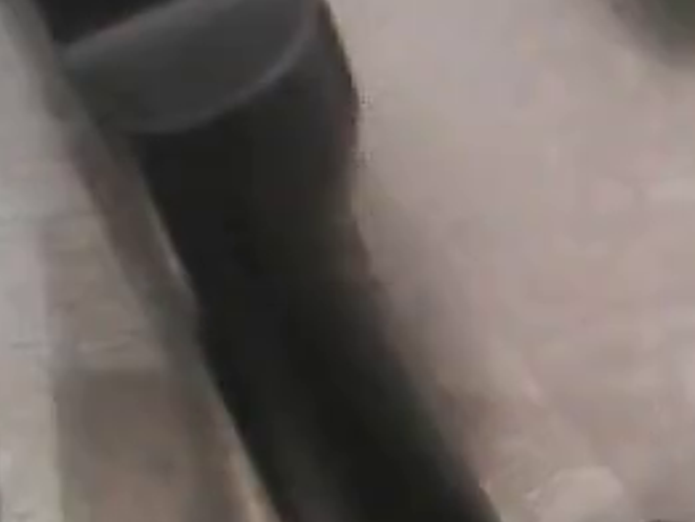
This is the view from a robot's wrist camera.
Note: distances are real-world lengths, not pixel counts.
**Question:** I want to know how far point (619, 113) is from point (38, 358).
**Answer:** 66 mm.

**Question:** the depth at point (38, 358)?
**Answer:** 130 mm.

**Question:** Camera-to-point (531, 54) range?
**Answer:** 137 mm.

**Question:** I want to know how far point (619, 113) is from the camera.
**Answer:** 142 mm.

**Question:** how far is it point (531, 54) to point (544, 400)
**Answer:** 39 mm.

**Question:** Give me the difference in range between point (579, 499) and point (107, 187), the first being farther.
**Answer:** 29 mm.

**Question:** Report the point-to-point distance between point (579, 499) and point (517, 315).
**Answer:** 26 mm.

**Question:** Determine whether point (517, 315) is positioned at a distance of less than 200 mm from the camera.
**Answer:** Yep.

